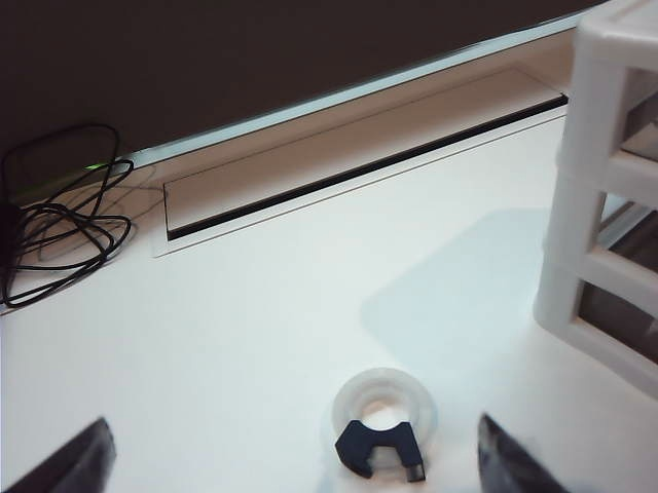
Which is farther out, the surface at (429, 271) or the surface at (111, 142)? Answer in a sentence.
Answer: The surface at (111, 142) is deeper.
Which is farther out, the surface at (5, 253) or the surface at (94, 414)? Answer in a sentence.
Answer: The surface at (5, 253) is deeper.
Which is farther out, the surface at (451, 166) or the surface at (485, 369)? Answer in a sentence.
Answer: The surface at (451, 166) is deeper.
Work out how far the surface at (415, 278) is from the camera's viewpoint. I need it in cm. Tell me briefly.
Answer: Approximately 30.1 cm.
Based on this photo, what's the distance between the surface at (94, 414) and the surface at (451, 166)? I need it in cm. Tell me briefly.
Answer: About 30.7 cm apart.
